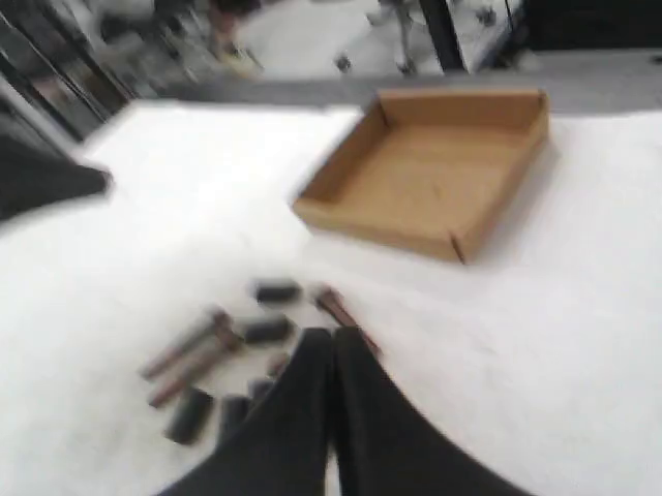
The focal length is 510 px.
What's the depth of the spot at x=601, y=344 in this frame?
Around 264 mm.

How far is the spot at x=26, y=240 from where the picture was taken?
I'd say 485 mm.

Determine whether the spot at x=358, y=118 or the spot at x=155, y=399 is closer to the camera.
The spot at x=155, y=399, I think.

The spot at x=312, y=37 or the spot at x=31, y=243, farther from camera?
That would be the spot at x=312, y=37.

the camera and the spot at x=369, y=311 less than 190 mm apart? Write 1 for yes and 0 for no.
0

